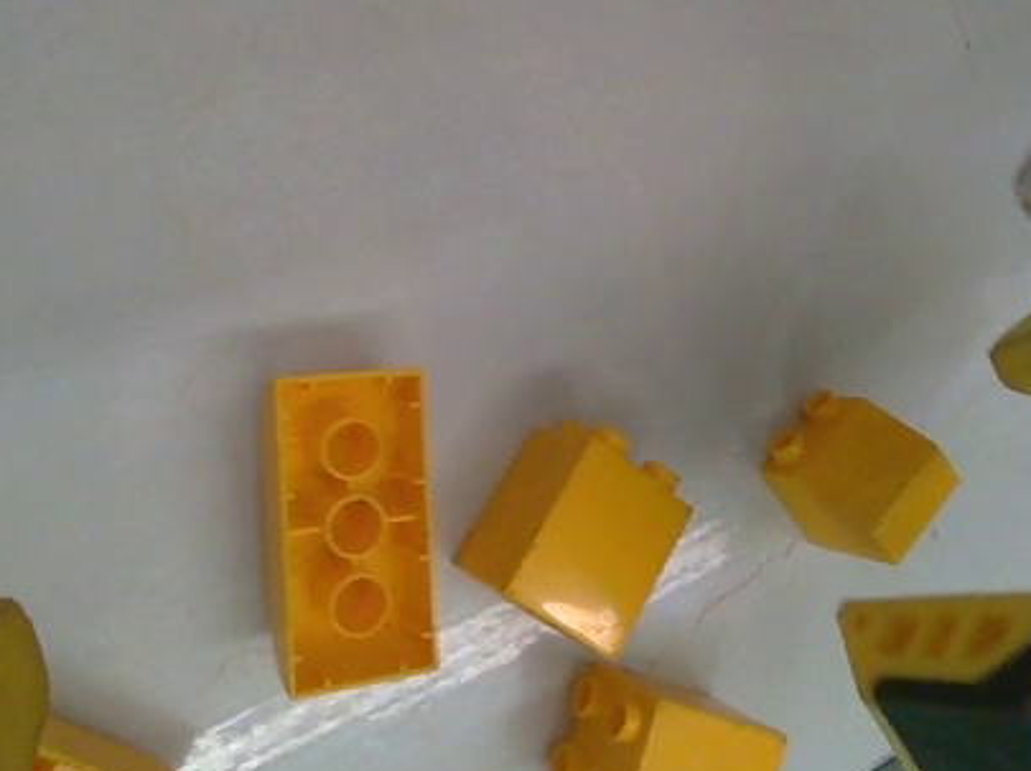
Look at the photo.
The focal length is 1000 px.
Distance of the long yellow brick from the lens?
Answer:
8.1 in
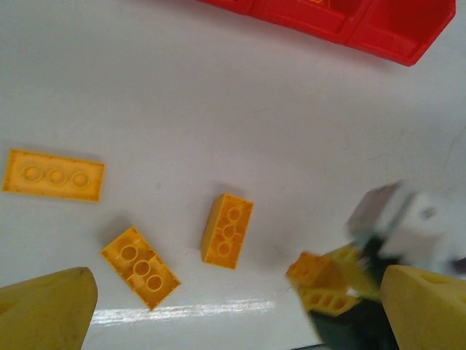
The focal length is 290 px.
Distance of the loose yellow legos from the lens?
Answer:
10.2 in
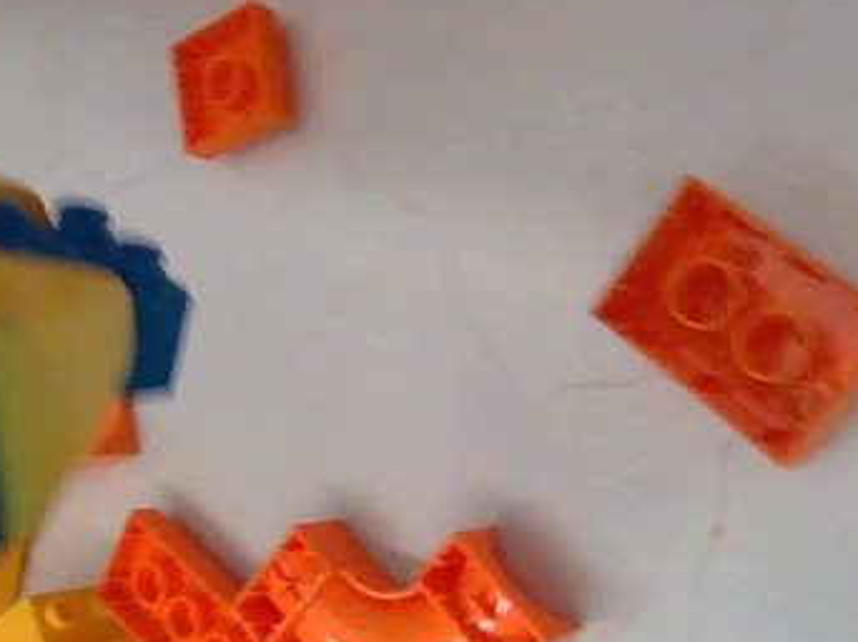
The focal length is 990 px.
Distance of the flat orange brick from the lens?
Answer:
6.9 in
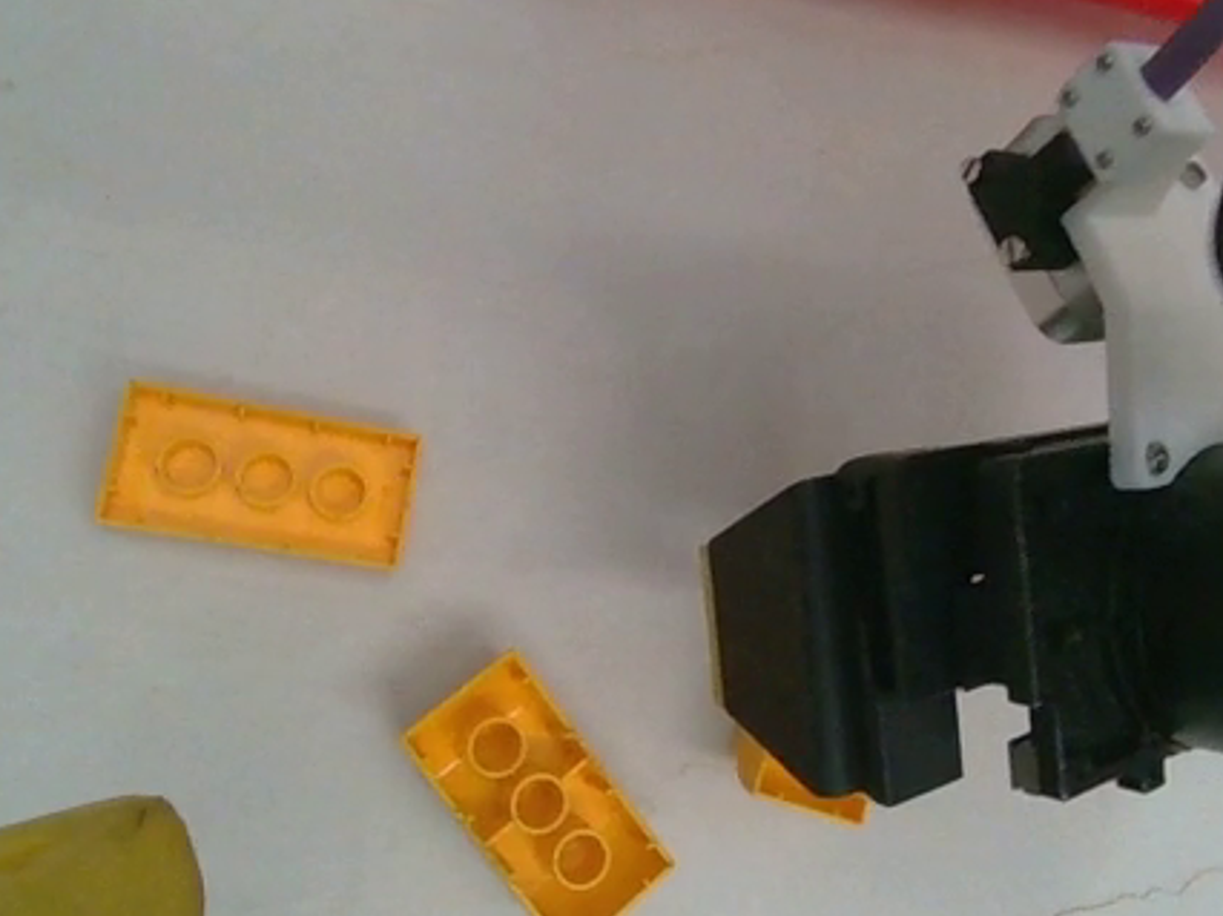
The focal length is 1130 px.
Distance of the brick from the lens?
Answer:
9.8 in
